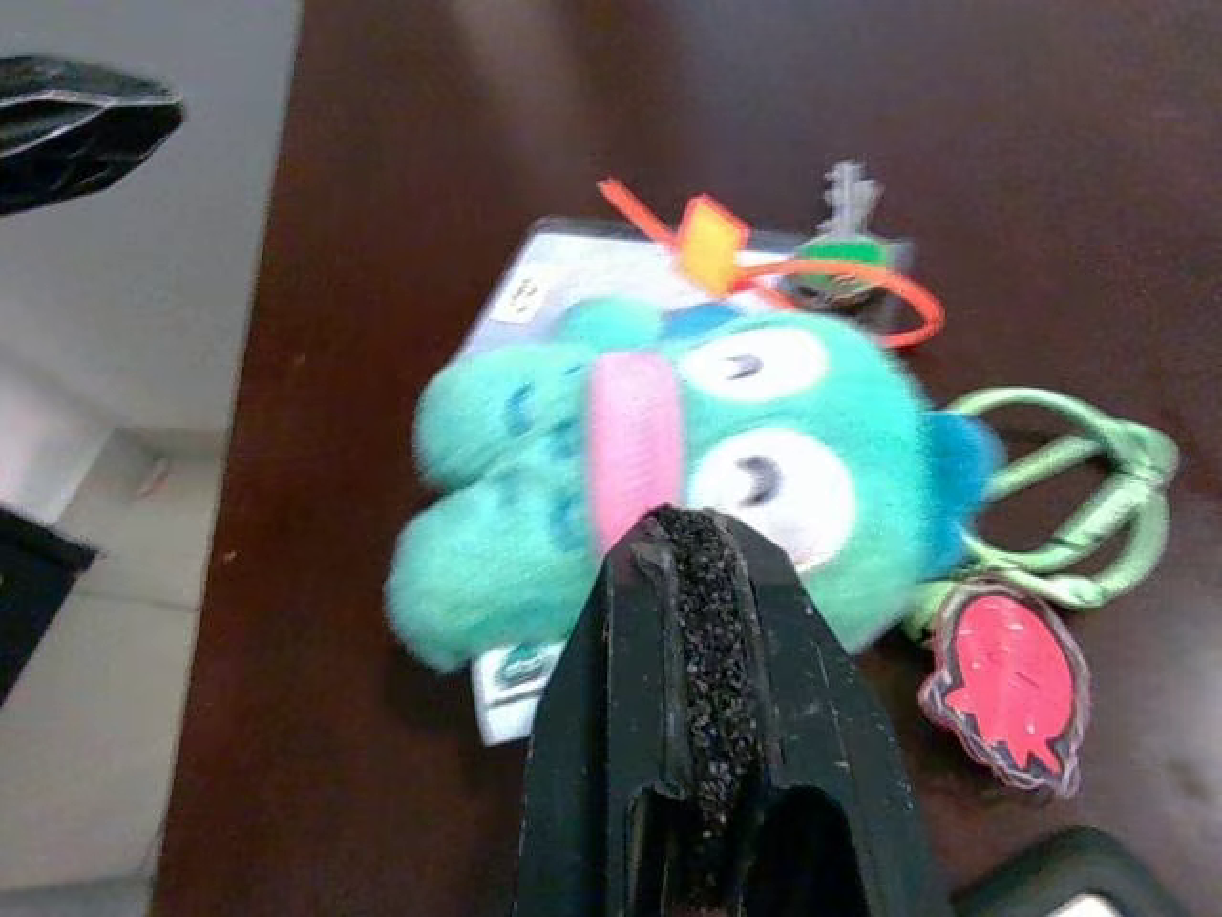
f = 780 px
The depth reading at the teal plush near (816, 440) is thirteen centimetres.
